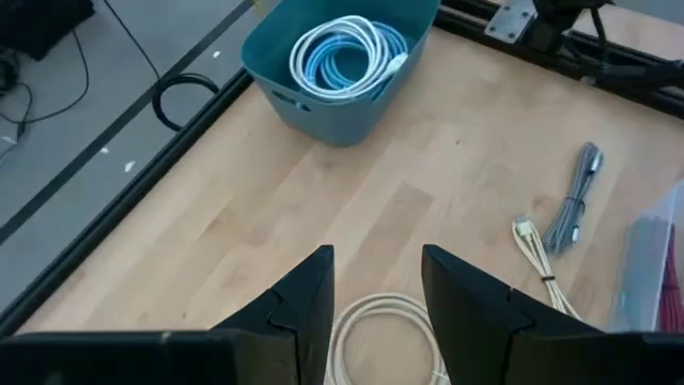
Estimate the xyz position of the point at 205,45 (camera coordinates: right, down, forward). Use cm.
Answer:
(-76.1, -82.5, 187.8)

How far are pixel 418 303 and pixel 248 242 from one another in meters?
0.23

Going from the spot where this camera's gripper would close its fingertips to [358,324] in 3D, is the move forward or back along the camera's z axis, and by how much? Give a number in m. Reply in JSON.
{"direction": "forward", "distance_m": 0.293}

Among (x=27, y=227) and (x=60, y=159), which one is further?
(x=60, y=159)

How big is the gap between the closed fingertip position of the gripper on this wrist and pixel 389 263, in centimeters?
32.9

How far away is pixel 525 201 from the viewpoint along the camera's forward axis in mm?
448

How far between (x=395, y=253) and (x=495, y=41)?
1.261 ft

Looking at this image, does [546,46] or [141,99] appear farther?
[141,99]

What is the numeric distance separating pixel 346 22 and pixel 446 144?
23.2cm

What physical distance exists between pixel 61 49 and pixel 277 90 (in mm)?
2269

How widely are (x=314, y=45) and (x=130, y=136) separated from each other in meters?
1.50

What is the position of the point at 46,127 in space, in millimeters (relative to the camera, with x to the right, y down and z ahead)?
(-1500, -345, 1719)

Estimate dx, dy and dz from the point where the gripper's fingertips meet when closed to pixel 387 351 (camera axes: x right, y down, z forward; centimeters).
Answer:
(3.8, 15.5, 27.8)

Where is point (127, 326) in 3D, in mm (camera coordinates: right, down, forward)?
(-268, 161, 422)

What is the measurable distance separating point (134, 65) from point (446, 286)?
2243 millimetres

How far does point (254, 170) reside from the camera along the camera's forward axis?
500mm

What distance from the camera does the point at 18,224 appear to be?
1.51 meters

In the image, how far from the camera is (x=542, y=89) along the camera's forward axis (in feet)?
1.71

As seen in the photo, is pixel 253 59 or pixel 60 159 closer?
pixel 253 59

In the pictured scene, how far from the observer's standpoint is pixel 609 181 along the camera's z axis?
1.479 ft

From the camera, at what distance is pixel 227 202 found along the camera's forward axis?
48.2 cm

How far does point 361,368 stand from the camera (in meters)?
0.38

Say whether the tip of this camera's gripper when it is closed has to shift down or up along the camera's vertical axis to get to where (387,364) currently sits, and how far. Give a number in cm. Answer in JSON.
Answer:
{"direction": "down", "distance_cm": 16.7}

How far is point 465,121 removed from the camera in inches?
19.97

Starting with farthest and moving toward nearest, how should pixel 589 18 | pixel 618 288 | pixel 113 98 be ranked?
pixel 113 98, pixel 589 18, pixel 618 288

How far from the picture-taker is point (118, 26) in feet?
6.56

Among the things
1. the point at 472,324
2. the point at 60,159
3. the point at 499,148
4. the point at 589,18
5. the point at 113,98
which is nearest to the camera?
the point at 472,324
